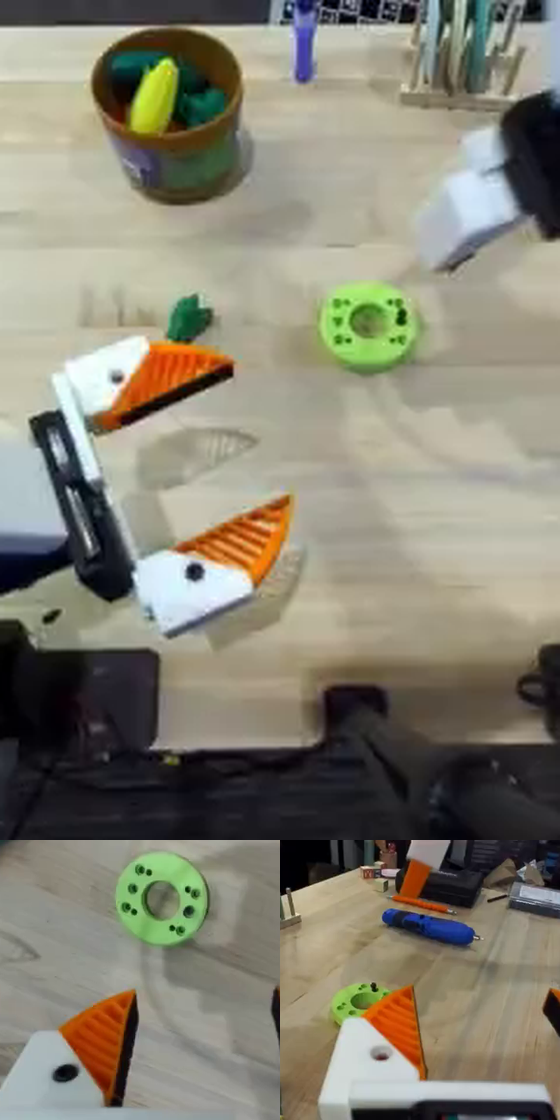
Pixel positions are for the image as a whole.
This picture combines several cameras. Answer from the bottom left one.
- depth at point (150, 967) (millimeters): 379
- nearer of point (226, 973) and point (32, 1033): point (226, 973)
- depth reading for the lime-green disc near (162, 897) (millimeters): 355
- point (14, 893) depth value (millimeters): 387
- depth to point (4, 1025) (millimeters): 432
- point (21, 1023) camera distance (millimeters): 428
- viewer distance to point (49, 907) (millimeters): 384
